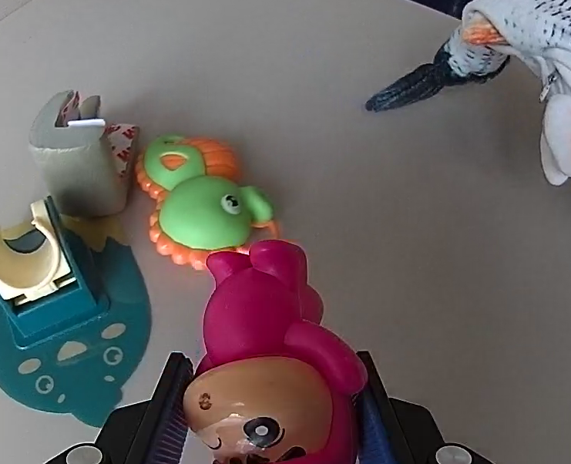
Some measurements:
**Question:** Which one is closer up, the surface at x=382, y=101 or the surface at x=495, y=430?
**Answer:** surface at x=495, y=430

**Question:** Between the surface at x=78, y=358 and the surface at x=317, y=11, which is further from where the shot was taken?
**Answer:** surface at x=317, y=11

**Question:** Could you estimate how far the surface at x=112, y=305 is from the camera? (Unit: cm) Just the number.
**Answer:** 18.5

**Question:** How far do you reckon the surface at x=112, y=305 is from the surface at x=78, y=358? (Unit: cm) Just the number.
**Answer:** 2.7

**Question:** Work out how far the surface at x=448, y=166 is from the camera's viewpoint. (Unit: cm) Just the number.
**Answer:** 25.6

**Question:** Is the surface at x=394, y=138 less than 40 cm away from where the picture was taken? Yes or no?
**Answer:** yes

